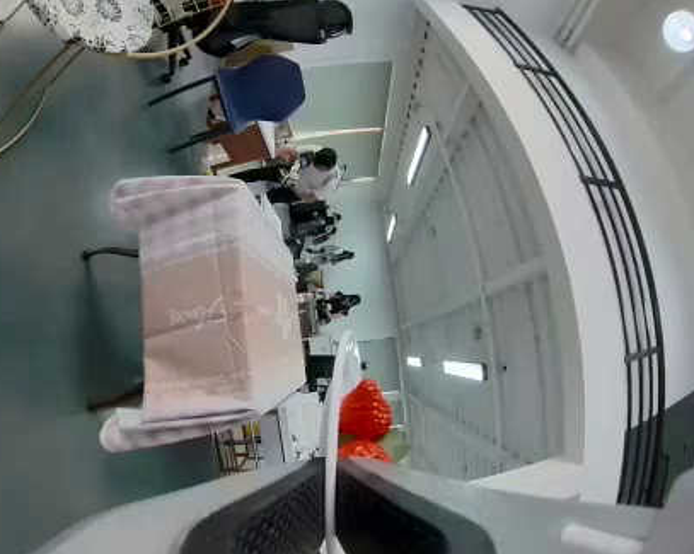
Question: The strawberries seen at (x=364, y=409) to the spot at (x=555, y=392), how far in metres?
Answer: 2.62 m

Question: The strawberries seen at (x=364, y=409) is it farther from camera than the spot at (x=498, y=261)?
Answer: no

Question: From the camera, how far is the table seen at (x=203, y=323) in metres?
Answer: 0.56 m

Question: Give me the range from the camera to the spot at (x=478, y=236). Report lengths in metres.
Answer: 3.03 m

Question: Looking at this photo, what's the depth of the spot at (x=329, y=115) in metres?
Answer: 4.63 m

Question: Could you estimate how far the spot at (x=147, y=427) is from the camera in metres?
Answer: 0.45 m

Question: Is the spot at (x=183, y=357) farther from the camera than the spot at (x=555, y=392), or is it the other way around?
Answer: the spot at (x=555, y=392)

